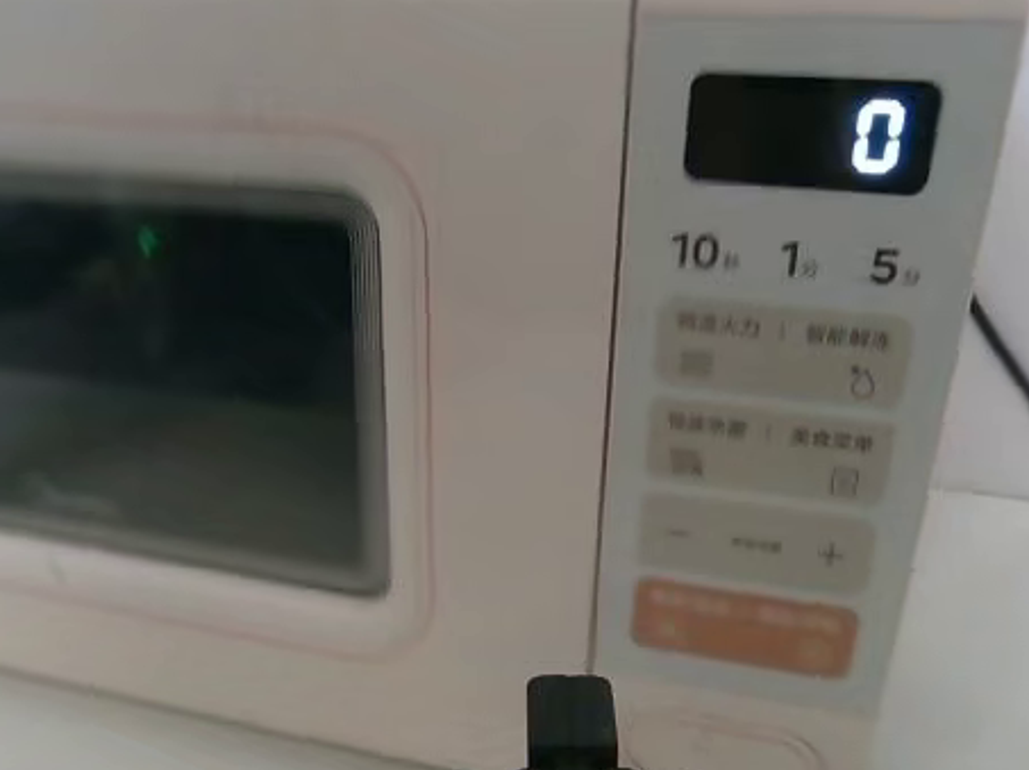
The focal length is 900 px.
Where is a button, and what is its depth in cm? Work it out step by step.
Location: (730, 543)
Edge pixels: (640, 532), (870, 558)
Size in pixels = √((870 - 640)² + (558 - 532)²) = 231 px
Physical size ≈ 5.9 cm
Depth = focal length × physical size / size in pixels = 900 × 5.9 / 231 = 23.0 cm
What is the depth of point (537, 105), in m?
0.21
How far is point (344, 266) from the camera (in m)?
0.24
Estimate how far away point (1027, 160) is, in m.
0.45
